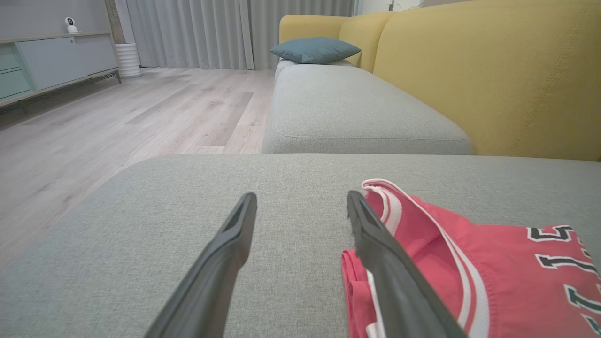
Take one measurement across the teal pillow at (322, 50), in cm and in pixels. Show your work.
Real size ≈ 65.6 cm
Opposite edges: (270, 50), (360, 50)
Size in the image = 360 - 270 = 90 px
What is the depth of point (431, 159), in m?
0.395
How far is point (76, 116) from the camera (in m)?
1.546
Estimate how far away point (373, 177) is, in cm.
32.7
